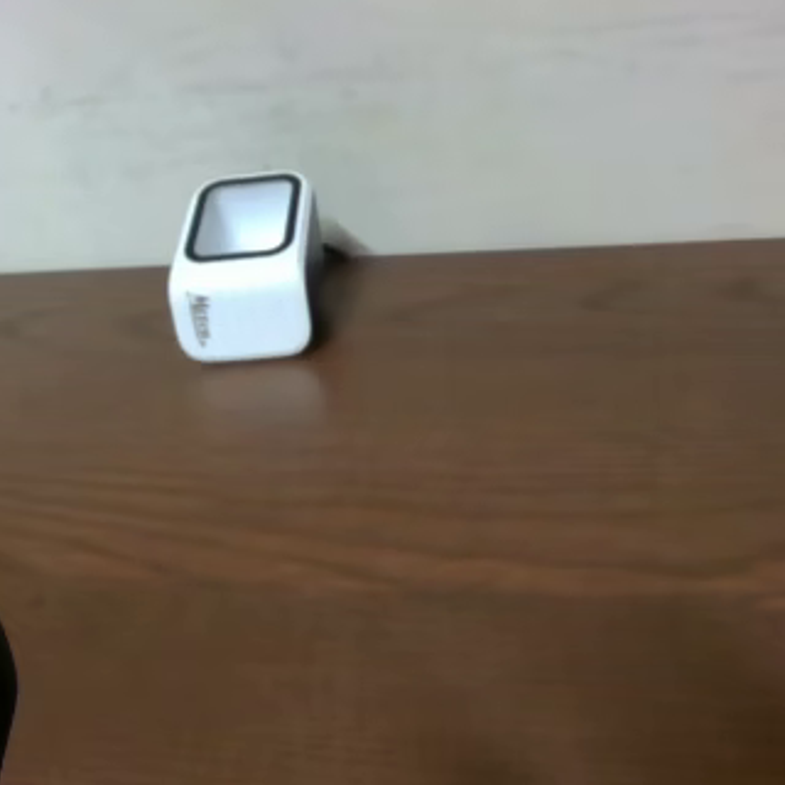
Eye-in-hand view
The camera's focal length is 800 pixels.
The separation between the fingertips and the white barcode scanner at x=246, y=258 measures 42.2 cm.
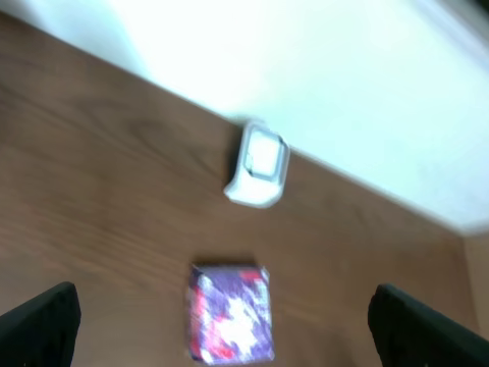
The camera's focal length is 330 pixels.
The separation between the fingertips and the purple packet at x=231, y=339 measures 40.8 cm.
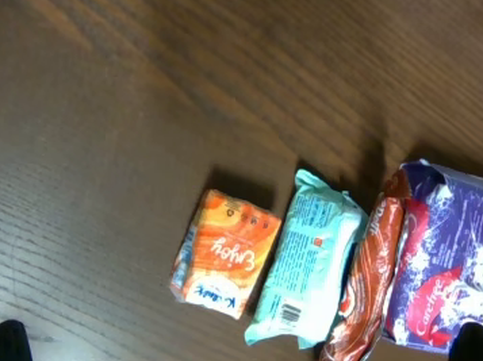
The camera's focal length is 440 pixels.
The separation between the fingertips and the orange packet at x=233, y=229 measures 19.0 cm.
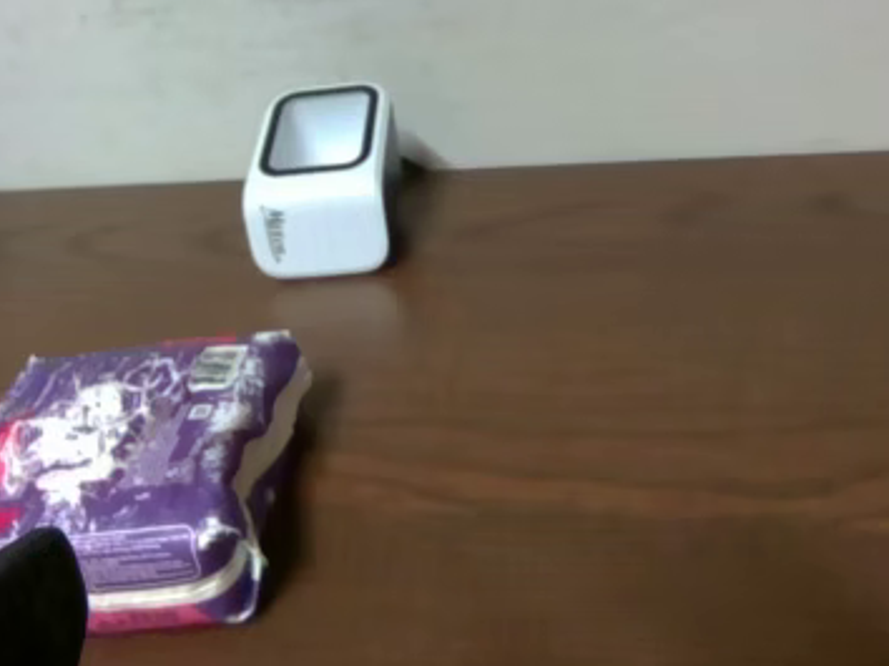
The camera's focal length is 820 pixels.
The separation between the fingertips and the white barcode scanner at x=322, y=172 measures 42.3 cm.
